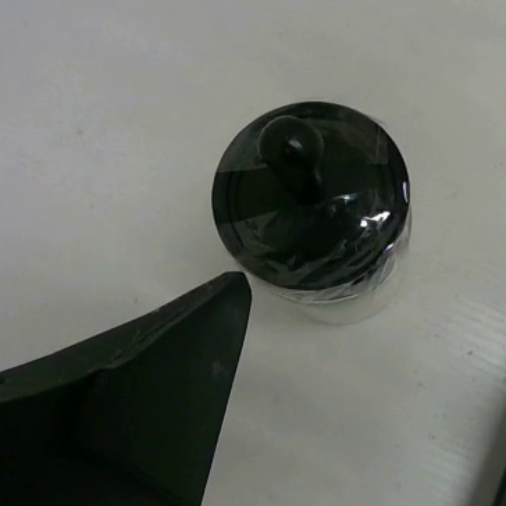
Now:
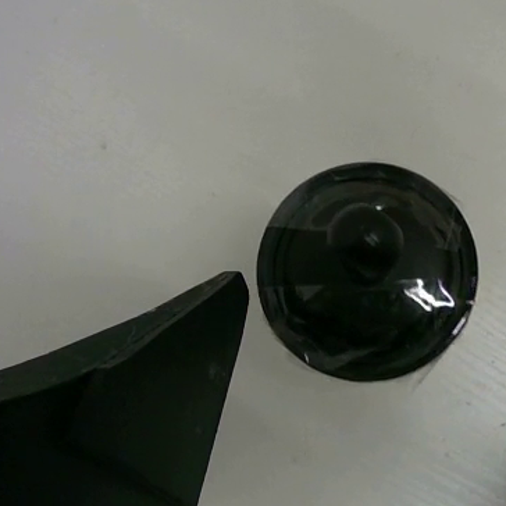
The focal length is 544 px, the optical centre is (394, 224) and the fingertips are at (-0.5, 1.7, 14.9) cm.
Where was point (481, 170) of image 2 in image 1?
[432, 124]
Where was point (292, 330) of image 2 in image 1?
[254, 257]
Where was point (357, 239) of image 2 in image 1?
[282, 145]
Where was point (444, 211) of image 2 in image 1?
[370, 133]
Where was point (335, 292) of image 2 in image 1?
[286, 216]
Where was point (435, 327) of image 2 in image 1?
[375, 232]
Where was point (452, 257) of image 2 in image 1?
[384, 170]
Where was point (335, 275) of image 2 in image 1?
[285, 202]
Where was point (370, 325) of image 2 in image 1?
[320, 239]
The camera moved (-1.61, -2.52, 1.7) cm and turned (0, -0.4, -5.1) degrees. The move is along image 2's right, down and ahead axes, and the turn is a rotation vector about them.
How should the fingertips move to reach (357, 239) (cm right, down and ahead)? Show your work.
Same point in image 1: (282, 145)
Lens distortion: small
Corrected for the turn = (282, 145) rotated by (0, 0.4, 5.1) degrees = (293, 136)
Parallax in y = 136 - 239 = -103 px
Pixels from centre = 136 - 224 = -88 px
Depth = (focal length · move down - pixels from centre · move ahead) / parallax = (544 · (-2.52) - (-88) · 1.7) / (-103) = (-1370.88 - (-149.6)) / (-103) = -1221.28 / (-103) = 11.9 cm
Right of the camera = (x - centre x) · depth / focal length = (357 - 394) · 11.9 / 544 = -0.8 cm
Down from the camera = (y - centre y) · depth / focal length = (239 - 224) · 11.9 / 544 = 0.3 cm
Offset = (right, down, depth) - fingertips = (-0.8, 0.3, 11.9) - (-0.5, 1.7, 14.9) = (-0.3, -1.4, -3.0) cm
If I closed now, would that point be between the fingertips? no
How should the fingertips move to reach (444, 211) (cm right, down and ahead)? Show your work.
Same point in image 1: (370, 133)
Lens distortion: small
Corrected for the turn = (370, 133) rotated by (0, 0.4, 5.1) degrees = (382, 131)
Parallax in y = 131 - 211 = -80 px
Pixels from centre = 131 - 224 = -93 px
Depth = (focal length · move down - pixels from centre · move ahead) / parallax = (544 · (-2.52) - (-93) · 1.7) / (-80) = (-1370.88 - (-158.1)) / (-80) = -1212.78 / (-80) = 15.2 cm
Right of the camera = (x - centre x) · depth / focal length = (444 - 394) · 15.2 / 544 = 1.4 cm
Down from the camera = (y - centre y) · depth / focal length = (211 - 224) · 15.2 / 544 = -0.4 cm
Offset = (right, down, depth) - fingertips = (1.4, -0.4, 15.2) - (-0.5, 1.7, 14.9) = (1.9, -2.1, 0.3) cm
If I closed now, would that point be between the fingertips? no
